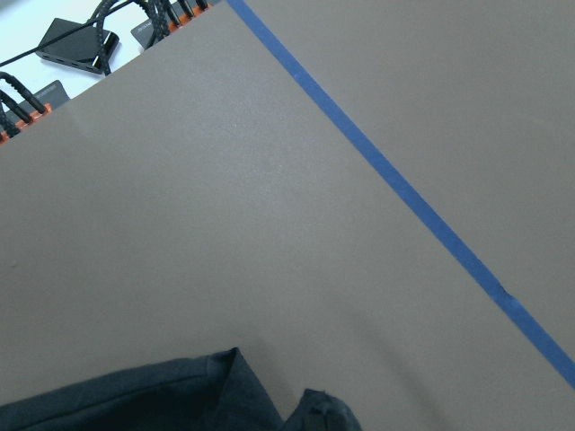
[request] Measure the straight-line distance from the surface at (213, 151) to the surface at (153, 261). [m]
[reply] 0.08 metres.
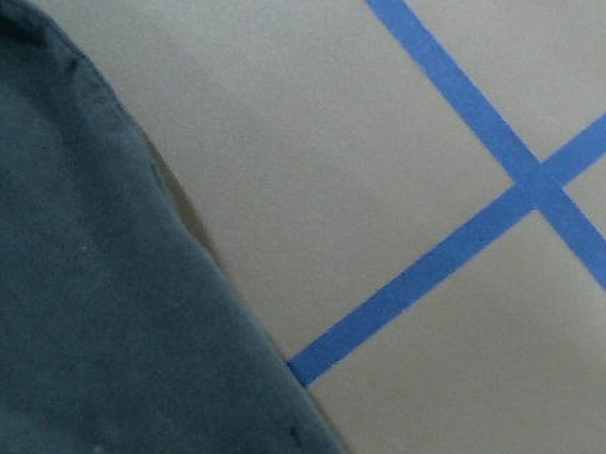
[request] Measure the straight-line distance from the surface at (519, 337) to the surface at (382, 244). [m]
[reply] 0.05 metres.
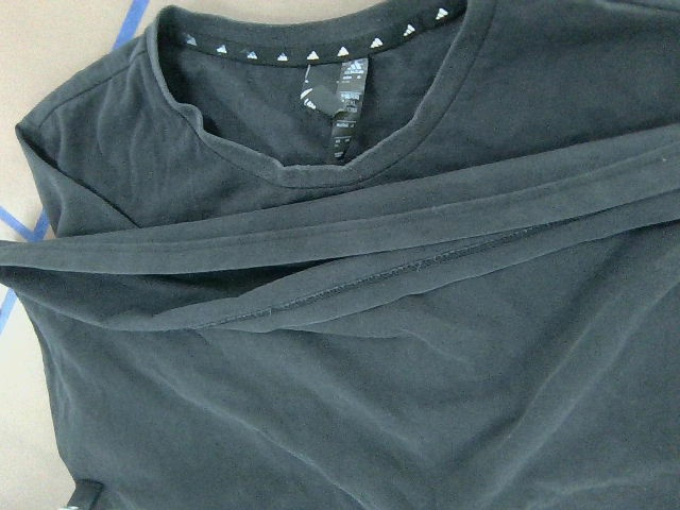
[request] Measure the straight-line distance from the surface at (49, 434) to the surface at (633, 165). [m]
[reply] 0.50 metres.
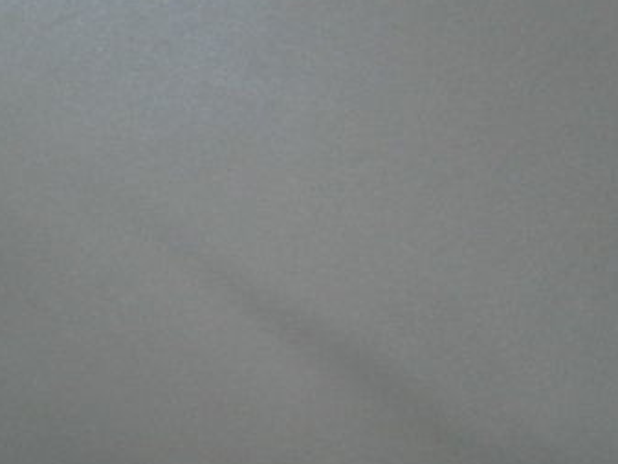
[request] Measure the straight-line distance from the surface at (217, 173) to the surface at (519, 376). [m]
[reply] 0.11 metres.
